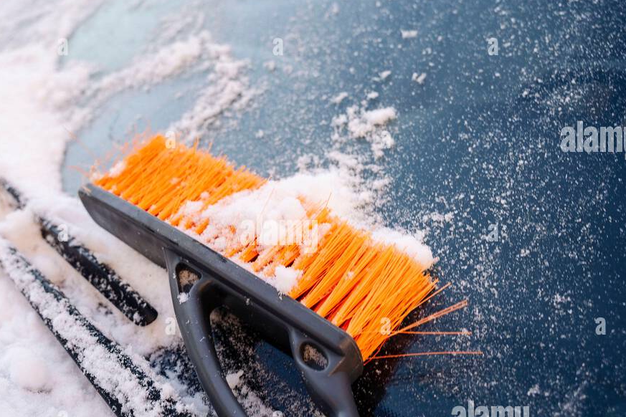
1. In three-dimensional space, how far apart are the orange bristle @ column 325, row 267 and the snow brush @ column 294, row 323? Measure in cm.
4.9
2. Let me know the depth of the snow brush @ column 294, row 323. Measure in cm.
35.0
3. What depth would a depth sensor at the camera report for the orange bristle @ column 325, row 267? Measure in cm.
38.2
